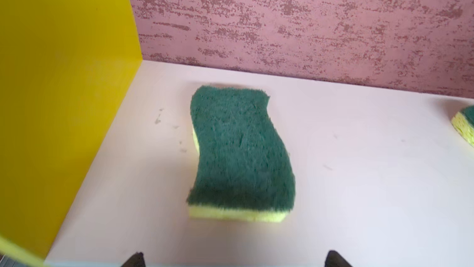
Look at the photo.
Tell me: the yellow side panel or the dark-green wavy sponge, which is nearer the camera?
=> the yellow side panel
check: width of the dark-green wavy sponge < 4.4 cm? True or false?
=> false
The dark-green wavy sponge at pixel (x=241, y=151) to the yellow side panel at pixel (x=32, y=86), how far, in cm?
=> around 11.8 cm
